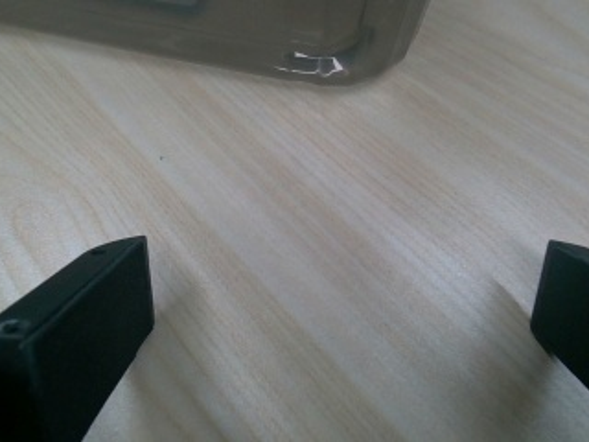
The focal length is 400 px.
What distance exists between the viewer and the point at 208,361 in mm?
94

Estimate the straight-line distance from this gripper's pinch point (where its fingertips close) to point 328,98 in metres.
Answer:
0.050

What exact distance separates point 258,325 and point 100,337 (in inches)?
1.52

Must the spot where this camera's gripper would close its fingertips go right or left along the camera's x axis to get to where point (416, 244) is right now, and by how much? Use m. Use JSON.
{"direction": "right", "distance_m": 0.022}

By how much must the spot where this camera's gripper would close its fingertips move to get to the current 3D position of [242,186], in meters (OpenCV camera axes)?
(-0.026, -0.018, 0.002)

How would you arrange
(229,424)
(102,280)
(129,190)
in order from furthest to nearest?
(129,190) → (229,424) → (102,280)

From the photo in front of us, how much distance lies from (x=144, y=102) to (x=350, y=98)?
66 millimetres

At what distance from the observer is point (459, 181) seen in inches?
4.49

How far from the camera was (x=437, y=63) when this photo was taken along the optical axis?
0.439ft

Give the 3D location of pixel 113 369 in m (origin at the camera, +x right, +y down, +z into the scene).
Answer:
(-0.033, 0.027, 0.072)

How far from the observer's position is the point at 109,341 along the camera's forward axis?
7.0cm

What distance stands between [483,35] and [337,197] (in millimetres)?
85

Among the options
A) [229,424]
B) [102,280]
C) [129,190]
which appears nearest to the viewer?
[102,280]

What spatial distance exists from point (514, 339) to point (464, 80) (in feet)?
0.273

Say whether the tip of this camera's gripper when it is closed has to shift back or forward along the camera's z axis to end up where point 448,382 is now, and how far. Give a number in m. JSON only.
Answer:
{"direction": "back", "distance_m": 0.021}

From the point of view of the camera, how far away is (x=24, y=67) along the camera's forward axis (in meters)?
0.134

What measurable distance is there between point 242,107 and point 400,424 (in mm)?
98

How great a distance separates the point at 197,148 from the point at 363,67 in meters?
0.061

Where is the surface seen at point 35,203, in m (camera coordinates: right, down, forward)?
(-0.072, -0.005, 0.112)

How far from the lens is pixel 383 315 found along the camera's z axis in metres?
0.098

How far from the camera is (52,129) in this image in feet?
0.404

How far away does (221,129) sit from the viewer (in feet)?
0.402

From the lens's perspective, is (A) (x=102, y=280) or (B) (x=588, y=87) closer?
(A) (x=102, y=280)

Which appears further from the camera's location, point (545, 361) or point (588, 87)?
point (588, 87)

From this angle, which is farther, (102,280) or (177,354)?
(177,354)

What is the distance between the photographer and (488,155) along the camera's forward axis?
118mm

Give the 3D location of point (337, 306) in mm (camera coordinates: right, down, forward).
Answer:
(11, 21, 99)
